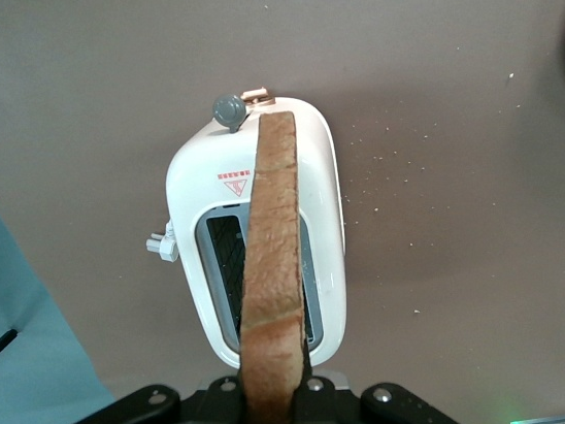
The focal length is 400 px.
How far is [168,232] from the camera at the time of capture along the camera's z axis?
460 mm

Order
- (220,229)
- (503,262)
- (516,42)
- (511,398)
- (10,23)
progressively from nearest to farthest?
(220,229) < (516,42) < (10,23) < (503,262) < (511,398)

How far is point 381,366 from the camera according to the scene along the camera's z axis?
0.560m

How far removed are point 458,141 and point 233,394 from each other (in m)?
0.392

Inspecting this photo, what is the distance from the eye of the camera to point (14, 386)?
1.835 m

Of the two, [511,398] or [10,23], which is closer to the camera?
[10,23]

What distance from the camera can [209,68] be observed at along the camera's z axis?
1.371ft

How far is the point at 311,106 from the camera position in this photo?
0.402 m

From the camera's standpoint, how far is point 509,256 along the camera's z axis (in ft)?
1.549

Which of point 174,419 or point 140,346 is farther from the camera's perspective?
point 140,346

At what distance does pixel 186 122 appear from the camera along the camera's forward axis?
443 mm

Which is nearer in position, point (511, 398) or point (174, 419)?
point (174, 419)

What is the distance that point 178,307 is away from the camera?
54.7 centimetres

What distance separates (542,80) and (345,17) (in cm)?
21.2

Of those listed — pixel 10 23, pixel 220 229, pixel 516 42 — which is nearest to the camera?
pixel 220 229

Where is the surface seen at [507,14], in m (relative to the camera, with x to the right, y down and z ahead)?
(0.219, -0.191, 0.369)

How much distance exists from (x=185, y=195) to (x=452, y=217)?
1.033ft

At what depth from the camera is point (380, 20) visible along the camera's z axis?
38.3cm

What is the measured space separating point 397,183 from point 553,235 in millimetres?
201

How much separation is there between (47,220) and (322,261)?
1.242 feet

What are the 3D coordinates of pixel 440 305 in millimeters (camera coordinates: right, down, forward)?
(206, 122, 509)

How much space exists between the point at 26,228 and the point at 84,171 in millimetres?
118

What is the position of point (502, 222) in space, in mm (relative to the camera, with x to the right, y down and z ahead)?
(259, 12, 455)
